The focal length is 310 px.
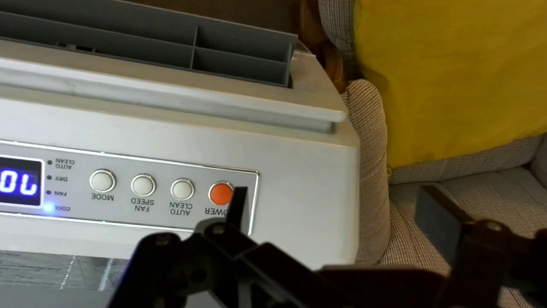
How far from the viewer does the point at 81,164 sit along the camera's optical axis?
0.673 ft

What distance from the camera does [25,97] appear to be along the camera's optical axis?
0.20 meters

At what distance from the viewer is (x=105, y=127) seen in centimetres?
20.3

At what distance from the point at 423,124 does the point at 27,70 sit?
1.772 ft

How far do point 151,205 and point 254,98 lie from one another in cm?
10.3

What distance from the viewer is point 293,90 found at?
24.5cm

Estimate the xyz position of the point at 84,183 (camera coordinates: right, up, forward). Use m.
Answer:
(-0.126, -0.018, 0.208)

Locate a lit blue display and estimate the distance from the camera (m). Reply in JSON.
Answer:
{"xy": [19, 181], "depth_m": 0.202}

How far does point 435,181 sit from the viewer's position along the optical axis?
718 mm

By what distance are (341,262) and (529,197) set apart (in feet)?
2.10

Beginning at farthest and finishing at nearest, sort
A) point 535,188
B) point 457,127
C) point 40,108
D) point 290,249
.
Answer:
point 535,188, point 457,127, point 290,249, point 40,108

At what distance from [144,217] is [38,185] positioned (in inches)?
2.69

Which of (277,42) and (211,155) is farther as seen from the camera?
(277,42)

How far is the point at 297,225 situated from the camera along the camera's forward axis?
0.774 feet

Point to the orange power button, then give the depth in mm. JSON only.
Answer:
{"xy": [221, 194], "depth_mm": 221}

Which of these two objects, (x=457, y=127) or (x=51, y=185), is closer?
(x=51, y=185)

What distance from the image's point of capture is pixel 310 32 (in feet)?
2.10

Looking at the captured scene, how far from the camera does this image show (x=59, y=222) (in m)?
0.21

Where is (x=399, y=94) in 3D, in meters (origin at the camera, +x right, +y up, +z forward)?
(0.200, 0.099, 0.509)
